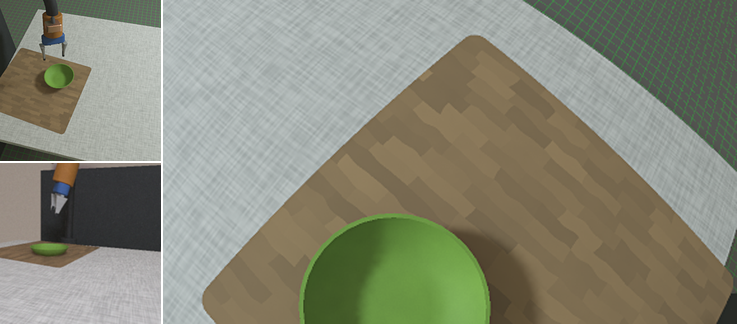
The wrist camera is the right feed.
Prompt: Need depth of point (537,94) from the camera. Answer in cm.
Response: 35.4 centimeters

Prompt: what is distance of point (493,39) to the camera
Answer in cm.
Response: 36.8 centimeters

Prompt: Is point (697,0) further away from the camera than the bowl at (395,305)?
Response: yes

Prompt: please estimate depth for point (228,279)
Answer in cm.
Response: 26.3 centimeters

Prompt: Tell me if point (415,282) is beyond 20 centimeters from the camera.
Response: yes

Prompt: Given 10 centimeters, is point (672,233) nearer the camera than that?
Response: no

